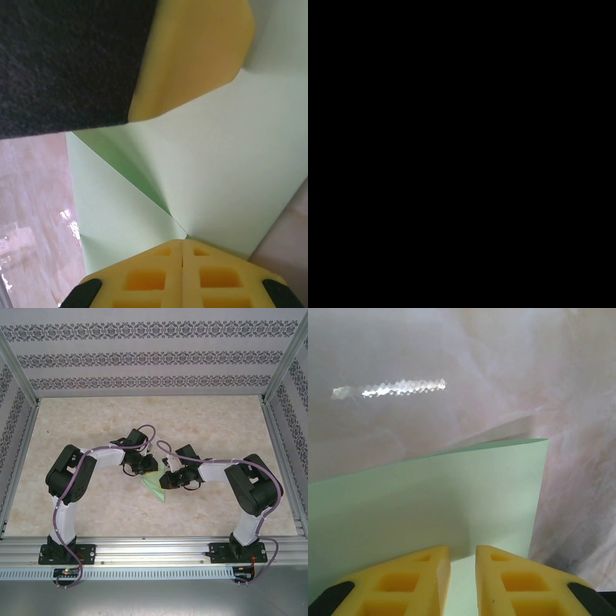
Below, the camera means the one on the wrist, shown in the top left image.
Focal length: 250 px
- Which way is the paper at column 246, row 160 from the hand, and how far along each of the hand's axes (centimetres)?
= 2.0 to the right, 3.6 up, 0.3 forward
